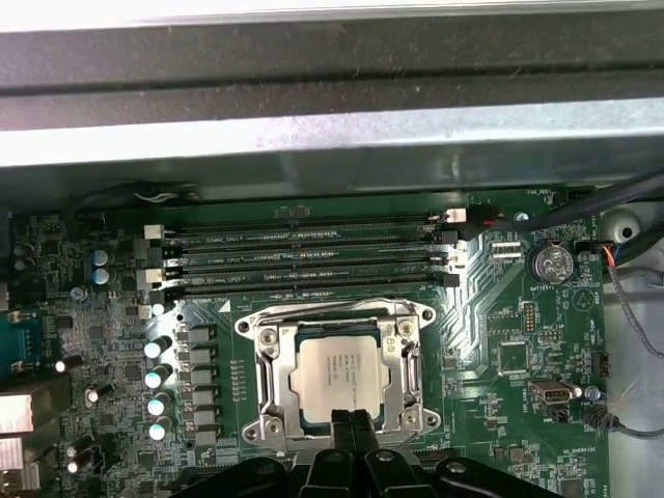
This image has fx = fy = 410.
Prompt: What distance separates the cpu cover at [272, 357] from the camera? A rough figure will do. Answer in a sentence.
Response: The image puts the cpu cover at [272, 357] at a depth of 21 centimeters.

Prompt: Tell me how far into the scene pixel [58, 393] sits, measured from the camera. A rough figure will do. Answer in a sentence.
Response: Pixel [58, 393] lies at roughly 20 centimeters from the camera.

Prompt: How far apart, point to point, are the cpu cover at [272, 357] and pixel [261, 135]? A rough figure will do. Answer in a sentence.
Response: A straight line from the cpu cover at [272, 357] to pixel [261, 135] would be 16 centimeters long.

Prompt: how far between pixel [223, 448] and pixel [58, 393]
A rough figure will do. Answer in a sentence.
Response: The straight-line distance between pixel [223, 448] and pixel [58, 393] is 8 centimeters.

